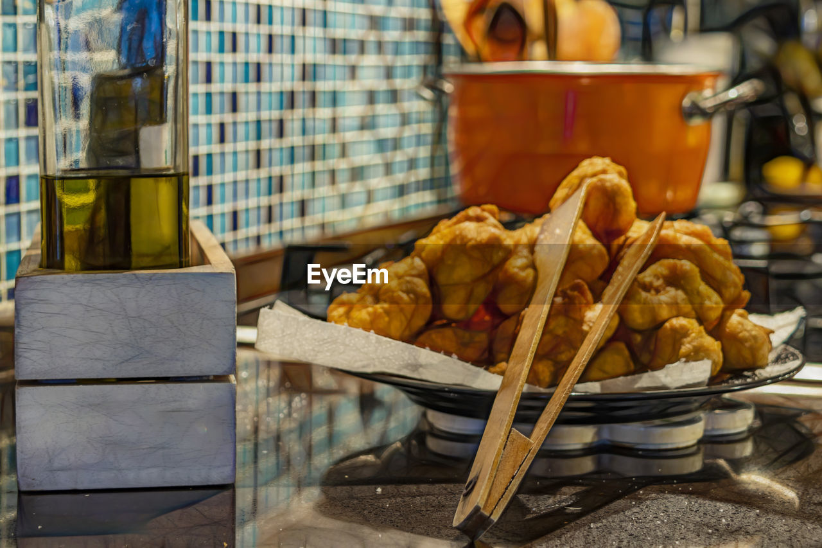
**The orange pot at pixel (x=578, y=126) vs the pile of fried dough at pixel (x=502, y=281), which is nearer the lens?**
The pile of fried dough, it seems.

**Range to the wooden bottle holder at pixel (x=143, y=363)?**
I'd estimate 68.8 cm.

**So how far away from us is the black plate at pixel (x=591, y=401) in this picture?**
Roughly 71.7 cm.

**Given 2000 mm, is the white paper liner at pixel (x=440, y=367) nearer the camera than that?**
Yes

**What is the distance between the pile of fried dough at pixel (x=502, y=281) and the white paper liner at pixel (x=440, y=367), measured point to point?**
Somewhere around 6.0 cm.

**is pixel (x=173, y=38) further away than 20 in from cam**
Yes

